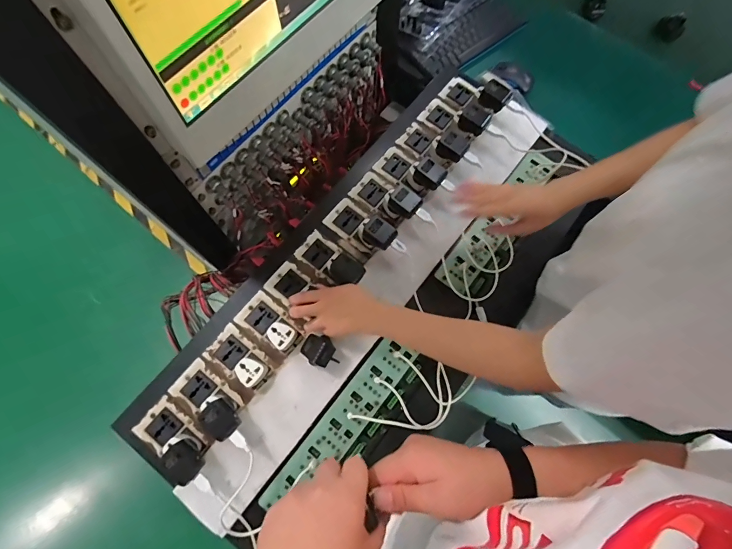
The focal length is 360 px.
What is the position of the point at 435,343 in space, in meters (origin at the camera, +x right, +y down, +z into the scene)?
(0.086, 0.085, 0.443)

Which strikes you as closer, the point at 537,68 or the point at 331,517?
the point at 331,517

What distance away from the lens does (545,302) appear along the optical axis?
1.774 ft

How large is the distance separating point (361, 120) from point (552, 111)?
67.8cm

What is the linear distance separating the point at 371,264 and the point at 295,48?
35.7cm

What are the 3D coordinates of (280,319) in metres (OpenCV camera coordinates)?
(-0.137, 0.073, 0.582)

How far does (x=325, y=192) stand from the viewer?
71.4cm

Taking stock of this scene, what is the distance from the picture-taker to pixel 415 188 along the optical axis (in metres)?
0.646

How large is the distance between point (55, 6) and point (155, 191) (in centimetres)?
21.9

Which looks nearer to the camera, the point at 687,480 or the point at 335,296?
the point at 687,480

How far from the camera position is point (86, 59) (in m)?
0.341

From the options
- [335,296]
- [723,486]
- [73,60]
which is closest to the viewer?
[723,486]

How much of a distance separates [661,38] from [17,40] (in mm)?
1187

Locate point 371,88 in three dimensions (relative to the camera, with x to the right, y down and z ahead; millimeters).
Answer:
(11, -382, 743)

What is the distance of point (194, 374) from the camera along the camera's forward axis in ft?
1.818

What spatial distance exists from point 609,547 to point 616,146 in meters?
1.120

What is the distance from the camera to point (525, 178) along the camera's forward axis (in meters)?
0.668

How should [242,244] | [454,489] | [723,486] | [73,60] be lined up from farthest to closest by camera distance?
1. [242,244]
2. [73,60]
3. [454,489]
4. [723,486]

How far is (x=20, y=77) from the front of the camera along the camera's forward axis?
0.990 feet

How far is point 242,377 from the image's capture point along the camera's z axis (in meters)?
0.529

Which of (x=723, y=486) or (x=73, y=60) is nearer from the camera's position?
(x=723, y=486)

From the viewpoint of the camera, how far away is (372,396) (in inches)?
22.08

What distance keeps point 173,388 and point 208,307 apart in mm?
138
